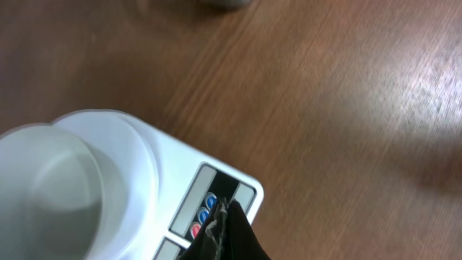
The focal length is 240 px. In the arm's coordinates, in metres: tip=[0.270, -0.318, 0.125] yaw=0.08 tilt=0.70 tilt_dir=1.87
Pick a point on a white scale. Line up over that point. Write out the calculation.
White scale: at (195, 179)
Spot straight below the gripper: (253, 197)
Offset right in the picture ≈ -0.052 m
Offset up in the picture ≈ 0.015 m
Picture right, in the arm's axes = (cos(yaw), sin(yaw)) = (cos(0.08), sin(0.08)) = (0.997, 0.080)
Picture up, in the arm's axes = (-sin(yaw), cos(yaw)) = (-0.080, 0.997)
Move = offset right × picture right + offset up × picture up = -0.052 × (0.997, 0.080) + 0.015 × (-0.080, 0.997) = (-0.053, 0.011) m
New position = tip + move = (0.270, -0.318) + (-0.053, 0.011) = (0.217, -0.307) m
Distance to move = √((-0.053)² + 0.011²) = 0.054 m
Lined up before moving (within 0.02 m)? 0.054 ≥ 0.02, so no
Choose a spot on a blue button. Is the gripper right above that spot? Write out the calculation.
Blue button: at (211, 198)
Spot straight below the gripper: (253, 197)
Offset right in the picture ≈ -0.037 m
Offset up in the picture ≈ -0.001 m
Picture right, in the arm's axes = (cos(yaw), sin(yaw)) = (cos(0.08), sin(0.08)) = (0.997, 0.080)
Picture up, in the arm's axes = (-sin(yaw), cos(yaw)) = (-0.080, 0.997)
Move = offset right × picture right + offset up × picture up = -0.037 × (0.997, 0.080) + (-0.001) × (-0.080, 0.997) = (-0.037, -0.004) m
New position = tip + move = (0.270, -0.318) + (-0.037, -0.004) = (0.233, -0.322) m
Distance to move = √((-0.037)² + (-0.004)²) = 0.037 m
Lined up (within 0.02 m)? 0.037 ≥ 0.02, so no
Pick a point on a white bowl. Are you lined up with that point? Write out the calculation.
White bowl: at (52, 192)
Spot straight below the gripper: (253, 197)
Offset right in the picture ≈ -0.177 m
Offset up in the picture ≈ 0.002 m
Picture right, in the arm's axes = (cos(yaw), sin(yaw)) = (cos(0.08), sin(0.08)) = (0.997, 0.080)
Picture up, in the arm's axes = (-sin(yaw), cos(yaw)) = (-0.080, 0.997)
Move = offset right × picture right + offset up × picture up = -0.177 × (0.997, 0.080) + 0.002 × (-0.080, 0.997) = (-0.177, -0.012) m
New position = tip + move = (0.270, -0.318) + (-0.177, -0.012) = (0.093, -0.330) m
Distance to move = √((-0.177)² + (-0.012)²) = 0.177 m
Lined up (within 0.02 m)? 0.177 ≥ 0.02, so no
